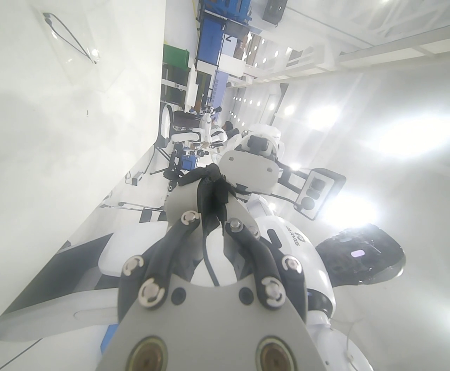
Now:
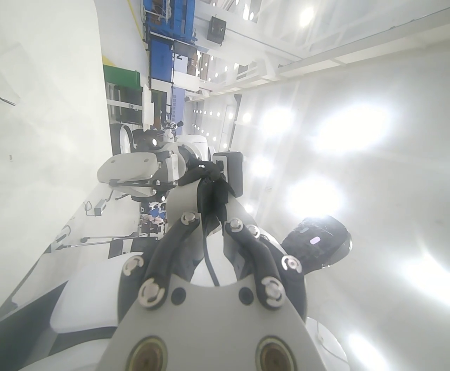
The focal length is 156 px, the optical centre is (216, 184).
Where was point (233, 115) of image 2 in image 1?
[275, 106]
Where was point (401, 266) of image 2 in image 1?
[447, 309]
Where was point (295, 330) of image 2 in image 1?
on the gripper
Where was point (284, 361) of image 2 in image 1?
on the gripper
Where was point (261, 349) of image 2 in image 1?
on the gripper
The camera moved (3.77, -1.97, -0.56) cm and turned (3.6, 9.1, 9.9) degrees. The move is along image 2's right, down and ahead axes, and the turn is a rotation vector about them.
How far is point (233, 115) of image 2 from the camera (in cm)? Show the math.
In image 1: (275, 106)
Lens distortion: small
Corrected for the turn = (275, 106) rotated by (-3.6, -9.1, -9.9) degrees = (235, 114)
Shift in x = 235 - 233 = 2 px, too small to triangulate
Depth by eye ≈ 610.0 cm
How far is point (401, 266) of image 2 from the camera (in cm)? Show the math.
In image 1: (447, 309)
Lens distortion: small
Corrected for the turn = (447, 309) rotated by (-3.6, -9.1, -9.9) degrees = (404, 265)
Shift in x = 404 - 401 = 3 px, too small to triangulate
Depth by eye ≈ 182.7 cm
